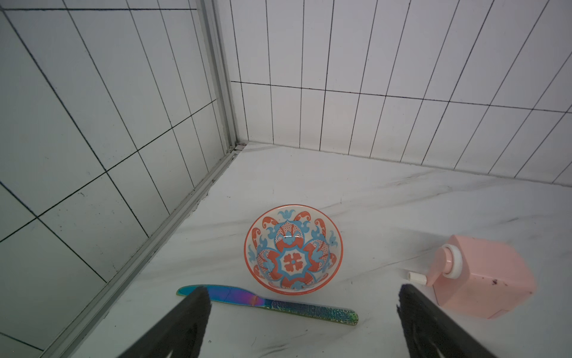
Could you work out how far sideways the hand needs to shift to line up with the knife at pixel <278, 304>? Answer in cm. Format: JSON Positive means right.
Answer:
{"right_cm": -1.5}
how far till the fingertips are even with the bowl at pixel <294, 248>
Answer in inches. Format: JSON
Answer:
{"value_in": 5.7}
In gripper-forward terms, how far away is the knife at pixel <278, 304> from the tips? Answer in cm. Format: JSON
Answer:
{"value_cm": 8.7}
